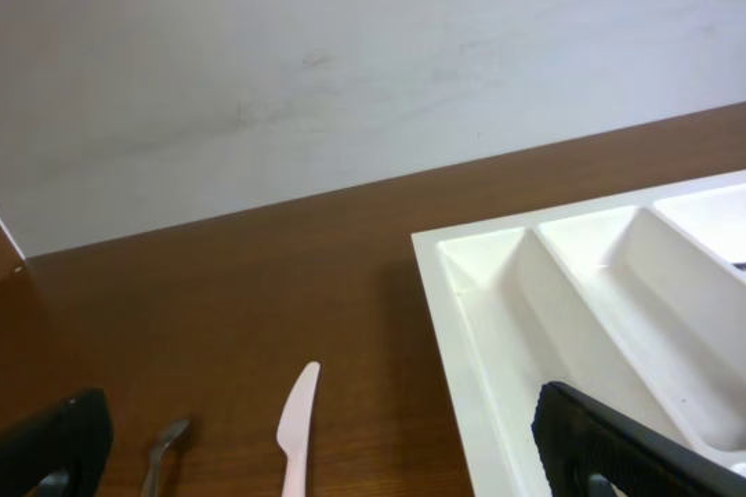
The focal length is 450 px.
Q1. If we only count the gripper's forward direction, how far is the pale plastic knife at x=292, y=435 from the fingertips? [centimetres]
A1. About 13.7 centimetres.

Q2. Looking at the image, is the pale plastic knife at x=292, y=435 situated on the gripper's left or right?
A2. Left.

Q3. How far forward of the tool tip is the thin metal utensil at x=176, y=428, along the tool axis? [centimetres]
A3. About 15.4 centimetres.

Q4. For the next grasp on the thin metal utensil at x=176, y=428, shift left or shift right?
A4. Left.

